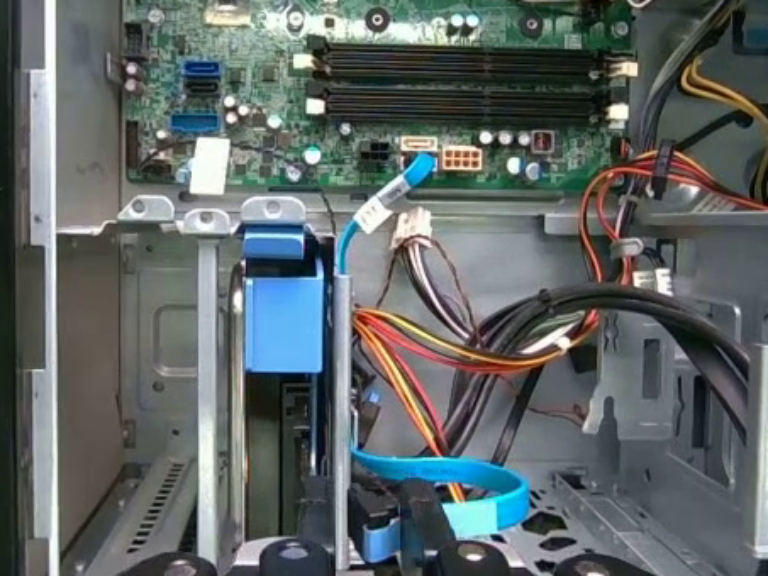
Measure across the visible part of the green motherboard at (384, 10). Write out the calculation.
True span: about 24.2 cm
Edges: (126, 8), (629, 13)
Span in the image = sqrt((629 - 126)^2 + (13 - 8)^2) = 503 px
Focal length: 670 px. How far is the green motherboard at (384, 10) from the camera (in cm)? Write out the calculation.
Depth = focal length * true span / span in the image = 670 * 24.2 / 503 = 32.2 cm
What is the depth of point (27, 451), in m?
0.169
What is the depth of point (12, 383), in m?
0.165
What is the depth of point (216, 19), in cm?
31.6
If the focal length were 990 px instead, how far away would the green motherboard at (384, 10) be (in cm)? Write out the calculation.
Depth = focal length * true span / span in the image = 990 * 24.2 / 503 = 47.6 cm
